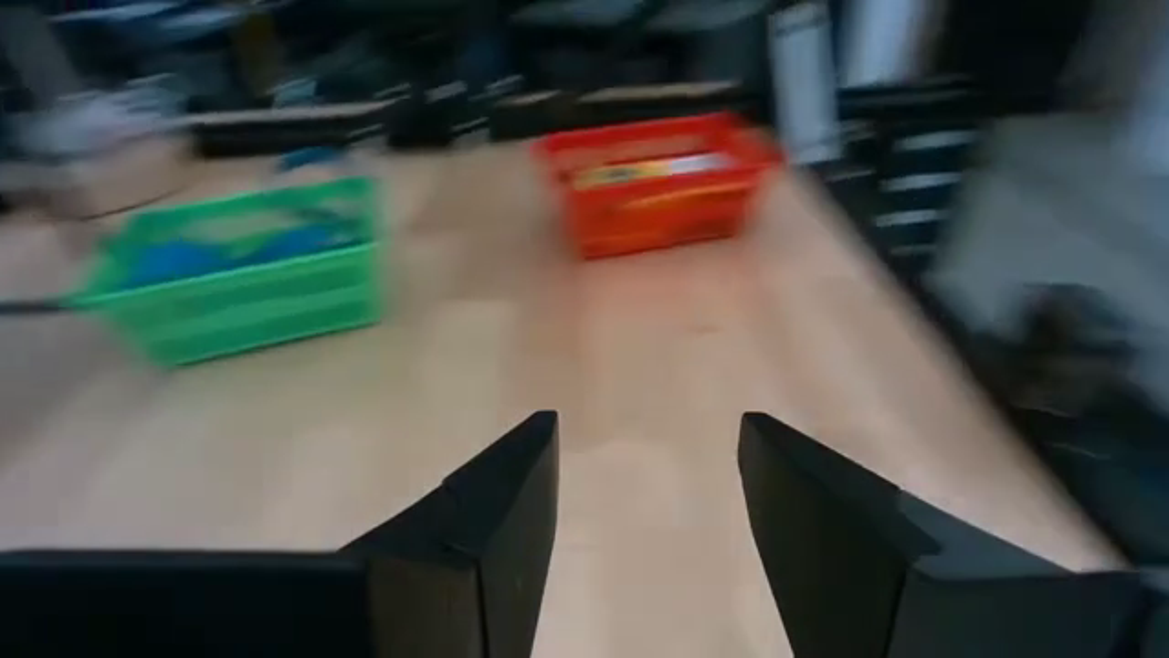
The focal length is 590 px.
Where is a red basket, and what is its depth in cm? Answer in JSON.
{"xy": [663, 211], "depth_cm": 45.0}
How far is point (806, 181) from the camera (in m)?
0.610
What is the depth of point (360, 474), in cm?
29.4
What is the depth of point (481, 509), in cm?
6.8
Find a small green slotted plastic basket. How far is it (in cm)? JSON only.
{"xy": [249, 307], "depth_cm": 34.6}
